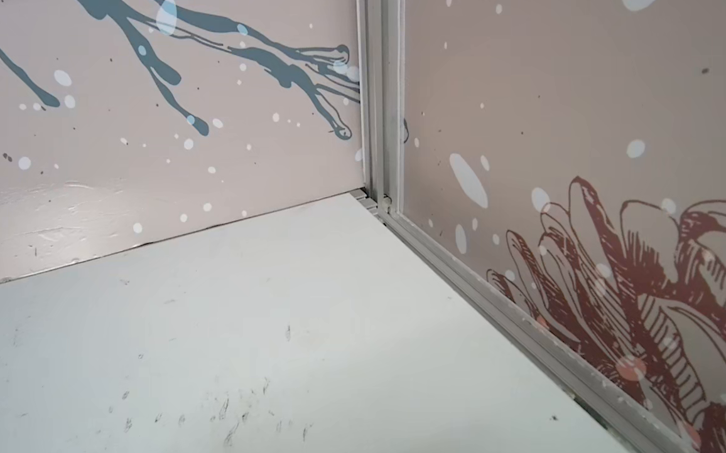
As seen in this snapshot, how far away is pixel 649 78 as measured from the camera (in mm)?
265

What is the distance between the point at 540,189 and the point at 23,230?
1.656 ft

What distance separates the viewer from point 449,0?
1.323 feet

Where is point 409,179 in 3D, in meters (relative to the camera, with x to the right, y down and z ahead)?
(0.055, -0.052, 0.538)

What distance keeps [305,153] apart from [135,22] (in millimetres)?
221

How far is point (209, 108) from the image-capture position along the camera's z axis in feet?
1.57

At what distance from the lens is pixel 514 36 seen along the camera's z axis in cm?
34.7

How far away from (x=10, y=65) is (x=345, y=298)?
0.37 m

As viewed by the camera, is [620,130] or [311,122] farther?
[311,122]

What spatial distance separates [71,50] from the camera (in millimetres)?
404

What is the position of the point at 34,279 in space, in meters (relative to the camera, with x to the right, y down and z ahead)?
(-0.318, 0.048, 0.382)

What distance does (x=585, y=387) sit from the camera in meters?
0.33

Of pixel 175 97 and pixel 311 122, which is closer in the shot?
pixel 175 97

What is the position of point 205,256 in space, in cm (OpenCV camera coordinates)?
(-15.7, 2.9, 40.7)

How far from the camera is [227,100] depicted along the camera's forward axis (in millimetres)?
486

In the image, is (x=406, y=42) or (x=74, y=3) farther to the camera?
(x=406, y=42)

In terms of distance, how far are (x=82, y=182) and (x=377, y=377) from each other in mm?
378

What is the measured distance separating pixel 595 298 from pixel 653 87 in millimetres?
141

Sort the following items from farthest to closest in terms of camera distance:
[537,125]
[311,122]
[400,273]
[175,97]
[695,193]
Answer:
[311,122], [175,97], [400,273], [537,125], [695,193]

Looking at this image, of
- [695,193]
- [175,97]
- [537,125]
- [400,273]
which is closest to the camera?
[695,193]

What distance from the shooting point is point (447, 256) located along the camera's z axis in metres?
0.49

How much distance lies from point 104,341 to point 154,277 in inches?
3.31

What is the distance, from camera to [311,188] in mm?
557
